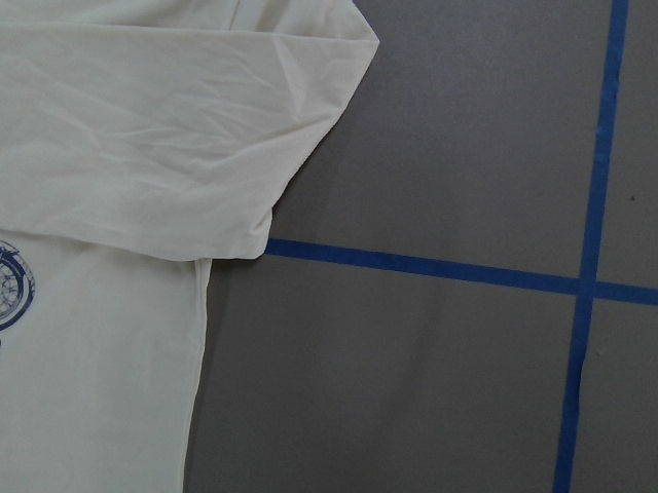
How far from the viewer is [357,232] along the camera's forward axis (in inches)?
11.18

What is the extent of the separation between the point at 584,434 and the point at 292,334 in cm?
18.1

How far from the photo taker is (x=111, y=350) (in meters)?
0.275

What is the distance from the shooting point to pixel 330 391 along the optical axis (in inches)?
11.02

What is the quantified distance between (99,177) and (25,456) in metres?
0.166

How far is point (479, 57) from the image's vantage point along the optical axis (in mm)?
288

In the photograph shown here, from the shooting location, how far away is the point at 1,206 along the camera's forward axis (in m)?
0.276

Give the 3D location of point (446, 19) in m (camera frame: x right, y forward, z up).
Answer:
(0.071, 0.289, 0.137)

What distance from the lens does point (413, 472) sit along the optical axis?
278 millimetres

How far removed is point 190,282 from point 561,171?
231 mm

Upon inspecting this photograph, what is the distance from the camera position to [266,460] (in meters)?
0.278

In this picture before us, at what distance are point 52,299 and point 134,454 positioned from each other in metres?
0.101

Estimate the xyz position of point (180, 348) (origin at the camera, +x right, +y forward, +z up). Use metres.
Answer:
(-0.088, 0.278, -0.061)

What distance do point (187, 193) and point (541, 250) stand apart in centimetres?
21.0

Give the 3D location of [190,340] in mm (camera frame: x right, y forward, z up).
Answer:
(-82, 278, -56)

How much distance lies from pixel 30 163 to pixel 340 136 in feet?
0.604

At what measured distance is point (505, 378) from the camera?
28.0 cm

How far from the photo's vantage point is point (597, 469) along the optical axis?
0.277 meters
